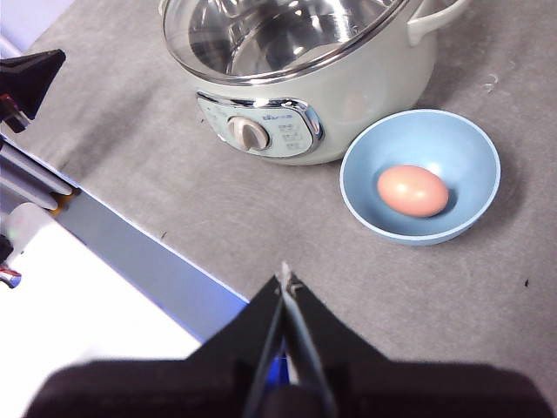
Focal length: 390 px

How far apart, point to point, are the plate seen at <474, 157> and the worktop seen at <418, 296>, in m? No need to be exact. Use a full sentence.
The straight-line distance between the plate seen at <474, 157> and the worktop seen at <418, 296> is 0.12 m.
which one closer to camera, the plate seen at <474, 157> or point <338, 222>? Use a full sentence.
When the plate seen at <474, 157> and point <338, 222> are compared by distance to the camera, the closer is the plate seen at <474, 157>.
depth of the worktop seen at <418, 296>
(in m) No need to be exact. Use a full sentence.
From the lens, the worktop seen at <418, 296> is about 0.32 m away.
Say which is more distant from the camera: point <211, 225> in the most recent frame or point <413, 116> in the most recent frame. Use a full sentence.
Looking at point <211, 225> in the most recent frame and point <413, 116> in the most recent frame, the one further back is point <211, 225> in the most recent frame.
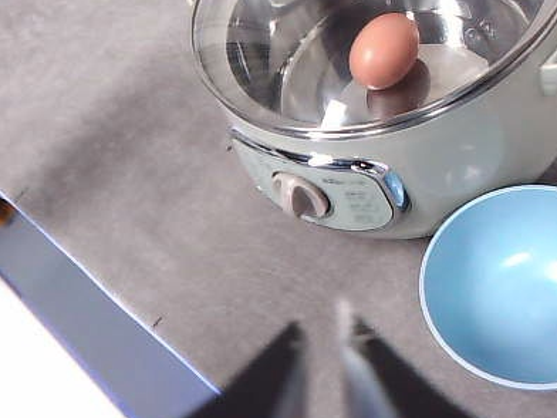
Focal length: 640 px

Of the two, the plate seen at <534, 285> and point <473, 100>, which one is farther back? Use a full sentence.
Measured from the camera, the farther of the plate seen at <534, 285> and point <473, 100> is the plate seen at <534, 285>.
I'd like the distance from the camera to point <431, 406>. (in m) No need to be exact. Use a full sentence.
The z-distance from the camera to point <431, 406> is 0.09 m.
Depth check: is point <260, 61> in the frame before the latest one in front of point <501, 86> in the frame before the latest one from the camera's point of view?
No
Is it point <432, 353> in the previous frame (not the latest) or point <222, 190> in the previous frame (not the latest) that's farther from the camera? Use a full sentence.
Between point <432, 353> in the previous frame (not the latest) and point <222, 190> in the previous frame (not the latest), the object deeper in the scene is point <222, 190> in the previous frame (not the latest).
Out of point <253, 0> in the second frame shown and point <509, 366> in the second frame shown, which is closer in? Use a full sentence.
Between point <253, 0> in the second frame shown and point <509, 366> in the second frame shown, the lens is nearest to point <509, 366> in the second frame shown.
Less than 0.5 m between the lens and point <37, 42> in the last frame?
No
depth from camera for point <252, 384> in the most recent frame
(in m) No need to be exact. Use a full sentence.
The camera depth at point <252, 384> in the most recent frame is 0.10 m.
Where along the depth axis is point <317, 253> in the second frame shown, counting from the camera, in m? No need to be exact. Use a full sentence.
Point <317, 253> in the second frame shown is at a depth of 0.46 m.
